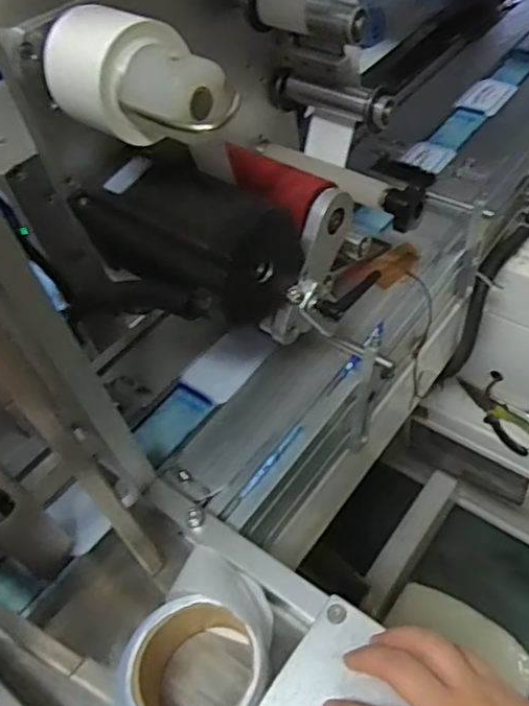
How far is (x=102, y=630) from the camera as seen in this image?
64.3 centimetres

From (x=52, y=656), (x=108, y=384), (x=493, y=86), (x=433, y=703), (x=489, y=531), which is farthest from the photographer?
(x=489, y=531)

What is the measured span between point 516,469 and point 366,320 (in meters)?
0.461

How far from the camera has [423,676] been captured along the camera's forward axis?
1.207ft

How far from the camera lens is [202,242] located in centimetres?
44.0

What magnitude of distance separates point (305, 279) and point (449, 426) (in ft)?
1.882

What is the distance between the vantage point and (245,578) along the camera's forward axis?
493 mm

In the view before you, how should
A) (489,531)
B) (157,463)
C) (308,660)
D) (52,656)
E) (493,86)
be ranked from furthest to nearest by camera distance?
(489,531), (493,86), (157,463), (52,656), (308,660)

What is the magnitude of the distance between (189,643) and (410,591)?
2.490 ft

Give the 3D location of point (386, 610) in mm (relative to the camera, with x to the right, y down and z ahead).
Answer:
(207, 436, 1073)

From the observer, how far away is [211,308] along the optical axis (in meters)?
0.459

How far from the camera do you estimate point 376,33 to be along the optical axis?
111.0 centimetres

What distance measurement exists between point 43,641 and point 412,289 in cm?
46.9

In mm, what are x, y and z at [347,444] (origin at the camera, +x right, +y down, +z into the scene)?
(87, 95, 659)

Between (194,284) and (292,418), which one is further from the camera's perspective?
(292,418)

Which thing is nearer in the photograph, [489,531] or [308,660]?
[308,660]

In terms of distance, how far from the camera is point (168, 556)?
544mm

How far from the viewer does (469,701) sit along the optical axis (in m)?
0.356

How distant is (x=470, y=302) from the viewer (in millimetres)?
798

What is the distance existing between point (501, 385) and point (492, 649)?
0.459 meters

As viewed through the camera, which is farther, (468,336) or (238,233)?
(468,336)

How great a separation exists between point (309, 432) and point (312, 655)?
8.34 inches

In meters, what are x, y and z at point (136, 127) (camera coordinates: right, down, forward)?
(-0.081, -0.143, 0.408)
